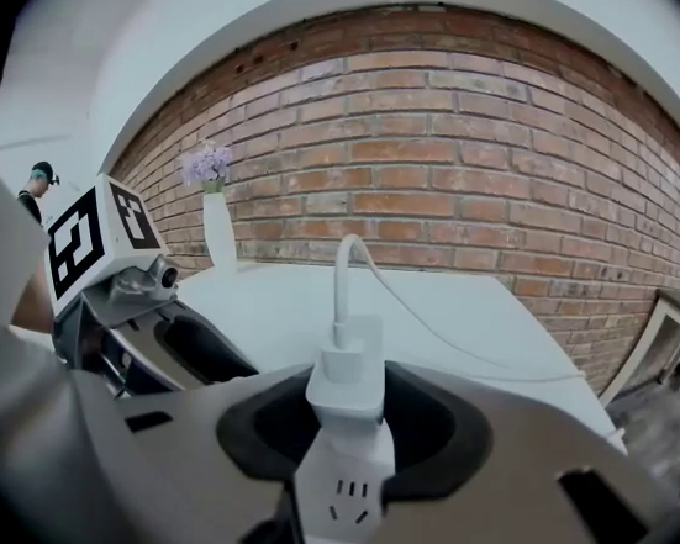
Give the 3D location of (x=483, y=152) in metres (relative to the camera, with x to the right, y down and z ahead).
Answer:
(0.304, -0.261, 0.296)

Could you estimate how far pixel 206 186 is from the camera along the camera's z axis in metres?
0.379

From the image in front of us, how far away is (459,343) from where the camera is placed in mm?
205

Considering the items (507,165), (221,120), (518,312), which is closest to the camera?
(518,312)

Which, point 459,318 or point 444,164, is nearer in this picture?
point 459,318

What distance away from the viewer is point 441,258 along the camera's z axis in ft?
1.331

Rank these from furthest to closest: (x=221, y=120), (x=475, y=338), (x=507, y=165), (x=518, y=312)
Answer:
(x=221, y=120) → (x=507, y=165) → (x=518, y=312) → (x=475, y=338)

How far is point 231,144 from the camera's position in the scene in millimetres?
470

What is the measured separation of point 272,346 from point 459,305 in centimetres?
30.4

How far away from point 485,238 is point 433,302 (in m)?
0.223

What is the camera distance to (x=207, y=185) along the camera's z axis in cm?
37.8

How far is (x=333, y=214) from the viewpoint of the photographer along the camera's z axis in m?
0.451

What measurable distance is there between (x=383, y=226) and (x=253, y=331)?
1.129 feet

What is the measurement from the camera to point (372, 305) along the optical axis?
1.040ft

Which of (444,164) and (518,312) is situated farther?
(444,164)

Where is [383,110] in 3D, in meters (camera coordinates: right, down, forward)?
(0.090, -0.361, 0.332)

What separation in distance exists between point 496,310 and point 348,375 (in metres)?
0.309

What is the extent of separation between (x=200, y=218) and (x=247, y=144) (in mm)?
340

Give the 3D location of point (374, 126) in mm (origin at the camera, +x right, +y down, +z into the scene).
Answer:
(73, -326, 350)

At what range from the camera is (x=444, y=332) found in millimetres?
229

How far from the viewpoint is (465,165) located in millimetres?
320

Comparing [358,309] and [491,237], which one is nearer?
[358,309]

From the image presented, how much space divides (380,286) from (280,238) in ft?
1.051
